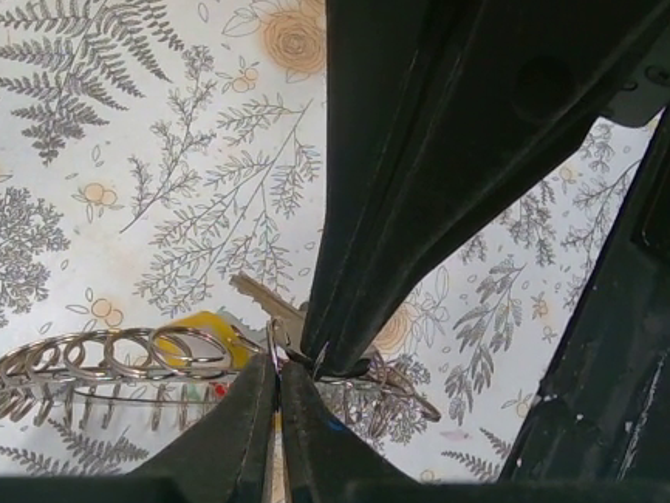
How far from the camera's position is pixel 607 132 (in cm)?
44.0

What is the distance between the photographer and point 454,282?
365mm

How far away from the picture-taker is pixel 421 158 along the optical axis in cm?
9.9

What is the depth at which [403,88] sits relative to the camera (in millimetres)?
96

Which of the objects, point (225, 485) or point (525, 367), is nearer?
point (225, 485)

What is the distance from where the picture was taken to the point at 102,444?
0.898 feet

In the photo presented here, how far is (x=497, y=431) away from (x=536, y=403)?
3.2cm

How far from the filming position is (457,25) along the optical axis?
0.289ft

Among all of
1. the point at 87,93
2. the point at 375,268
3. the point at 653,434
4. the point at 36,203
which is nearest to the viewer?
the point at 375,268

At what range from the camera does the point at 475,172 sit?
3.82 inches

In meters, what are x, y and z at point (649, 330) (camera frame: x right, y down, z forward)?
(0.202, 0.052, 0.405)

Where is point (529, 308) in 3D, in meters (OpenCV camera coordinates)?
(0.118, 0.035, 0.378)

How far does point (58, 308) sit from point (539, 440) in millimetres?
276

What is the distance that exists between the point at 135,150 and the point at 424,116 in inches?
10.07

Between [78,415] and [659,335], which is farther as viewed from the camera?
[659,335]

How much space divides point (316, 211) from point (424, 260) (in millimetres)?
211

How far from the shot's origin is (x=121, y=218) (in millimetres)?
308

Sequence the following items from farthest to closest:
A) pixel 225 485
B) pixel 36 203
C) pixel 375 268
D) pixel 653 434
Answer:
pixel 653 434
pixel 36 203
pixel 375 268
pixel 225 485

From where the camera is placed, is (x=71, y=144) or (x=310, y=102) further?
(x=310, y=102)

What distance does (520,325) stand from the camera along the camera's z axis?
0.372 meters

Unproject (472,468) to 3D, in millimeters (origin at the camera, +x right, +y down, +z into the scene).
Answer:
(76, 120, 335)

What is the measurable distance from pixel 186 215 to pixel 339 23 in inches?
9.46
